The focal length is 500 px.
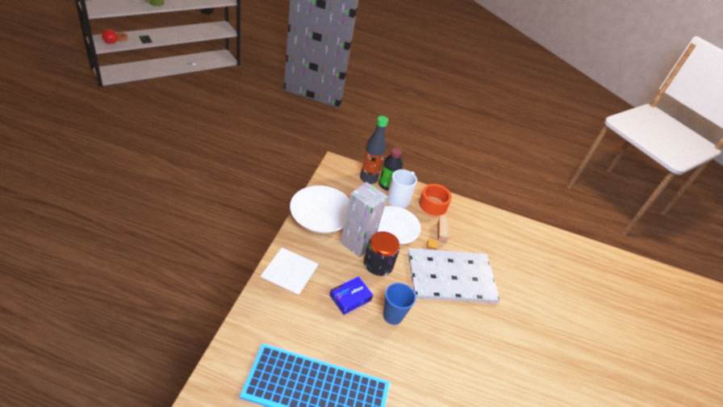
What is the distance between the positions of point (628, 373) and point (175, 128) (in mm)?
2264

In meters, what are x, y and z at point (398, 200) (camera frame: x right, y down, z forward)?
(0.112, -0.009, 1.533)

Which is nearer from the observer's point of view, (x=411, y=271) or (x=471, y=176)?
(x=411, y=271)

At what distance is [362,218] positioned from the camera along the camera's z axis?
1294 millimetres

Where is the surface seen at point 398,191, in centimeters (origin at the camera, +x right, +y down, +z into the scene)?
(11.0, -3.5, 151.1)

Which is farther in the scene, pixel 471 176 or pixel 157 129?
pixel 471 176

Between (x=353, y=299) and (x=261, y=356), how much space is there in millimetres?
264

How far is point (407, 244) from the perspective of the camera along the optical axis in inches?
57.12

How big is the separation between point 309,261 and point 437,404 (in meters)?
0.479

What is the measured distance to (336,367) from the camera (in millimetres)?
1130

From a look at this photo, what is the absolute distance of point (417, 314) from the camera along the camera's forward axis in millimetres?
1284

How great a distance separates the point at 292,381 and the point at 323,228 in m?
0.471

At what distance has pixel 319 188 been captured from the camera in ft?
4.902

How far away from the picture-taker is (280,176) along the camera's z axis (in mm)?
2486

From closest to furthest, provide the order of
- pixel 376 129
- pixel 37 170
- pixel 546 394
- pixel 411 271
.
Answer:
1. pixel 546 394
2. pixel 411 271
3. pixel 376 129
4. pixel 37 170

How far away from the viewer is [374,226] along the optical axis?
1.335 metres

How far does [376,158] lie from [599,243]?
0.758m

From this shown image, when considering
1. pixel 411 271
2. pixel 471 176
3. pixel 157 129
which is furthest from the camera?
pixel 471 176

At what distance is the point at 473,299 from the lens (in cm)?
133.5

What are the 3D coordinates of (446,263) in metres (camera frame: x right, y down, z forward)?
(0.237, 0.168, 1.404)

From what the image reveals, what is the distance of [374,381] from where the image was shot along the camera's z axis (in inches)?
43.98

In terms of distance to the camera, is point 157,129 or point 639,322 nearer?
point 639,322

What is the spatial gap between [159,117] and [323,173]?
4.755 ft
